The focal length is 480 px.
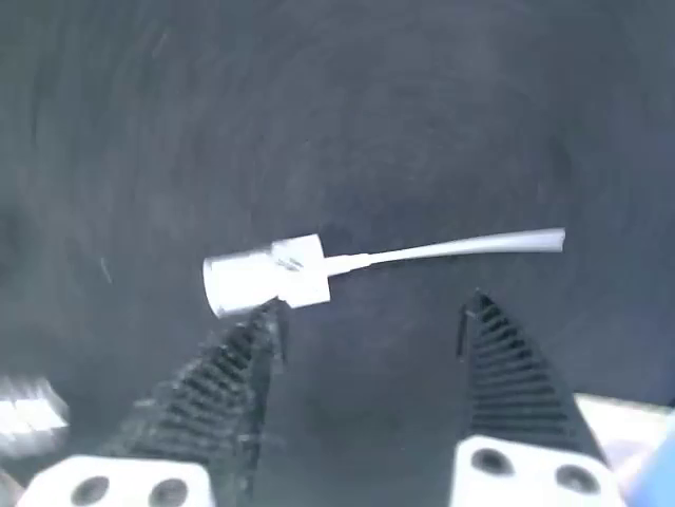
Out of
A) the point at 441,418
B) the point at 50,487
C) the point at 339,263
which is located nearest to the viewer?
the point at 50,487

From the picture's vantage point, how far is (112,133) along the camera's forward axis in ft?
0.51

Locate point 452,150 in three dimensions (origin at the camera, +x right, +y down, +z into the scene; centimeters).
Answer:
(4.6, -3.6, 18.0)

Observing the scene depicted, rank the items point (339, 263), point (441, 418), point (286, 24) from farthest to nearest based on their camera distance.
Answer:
point (441, 418)
point (339, 263)
point (286, 24)

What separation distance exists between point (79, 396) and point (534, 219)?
0.19m

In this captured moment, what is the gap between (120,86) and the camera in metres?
0.15

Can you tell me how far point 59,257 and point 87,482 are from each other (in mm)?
112

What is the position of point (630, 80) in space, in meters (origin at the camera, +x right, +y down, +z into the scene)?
(0.116, -0.065, 0.187)

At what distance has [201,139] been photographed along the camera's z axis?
161 mm

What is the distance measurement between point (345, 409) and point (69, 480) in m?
0.15

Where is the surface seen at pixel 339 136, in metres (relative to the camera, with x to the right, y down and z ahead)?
(0.003, -0.039, 0.170)

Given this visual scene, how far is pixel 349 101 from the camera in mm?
167

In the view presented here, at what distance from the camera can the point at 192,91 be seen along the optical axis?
0.511 feet

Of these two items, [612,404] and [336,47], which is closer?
[336,47]

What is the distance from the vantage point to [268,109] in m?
0.16

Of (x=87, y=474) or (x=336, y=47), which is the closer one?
(x=87, y=474)

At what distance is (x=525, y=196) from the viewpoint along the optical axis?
19.2 centimetres

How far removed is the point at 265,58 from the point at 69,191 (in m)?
0.08

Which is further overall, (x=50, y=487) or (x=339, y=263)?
(x=339, y=263)

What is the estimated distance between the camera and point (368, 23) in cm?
16.0

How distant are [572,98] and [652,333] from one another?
4.81 inches

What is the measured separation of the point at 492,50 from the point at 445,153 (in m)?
0.04

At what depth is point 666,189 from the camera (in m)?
0.20
